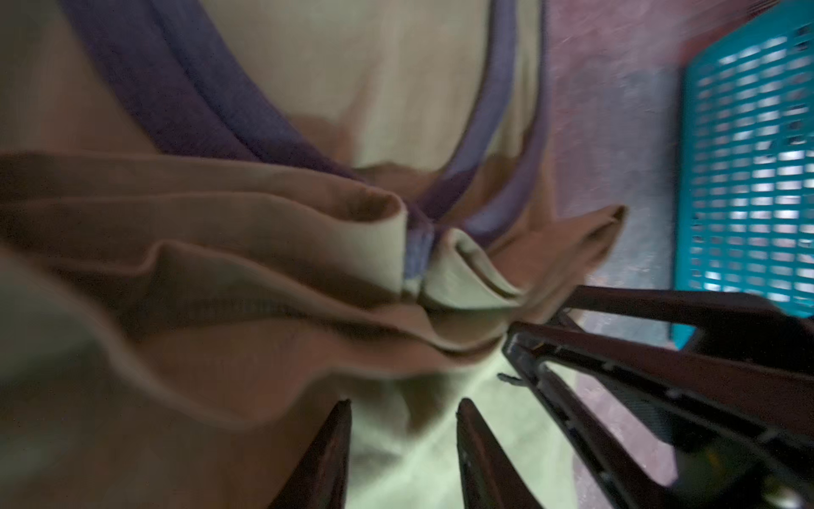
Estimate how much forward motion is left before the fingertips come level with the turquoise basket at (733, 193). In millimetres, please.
184

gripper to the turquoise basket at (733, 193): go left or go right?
right

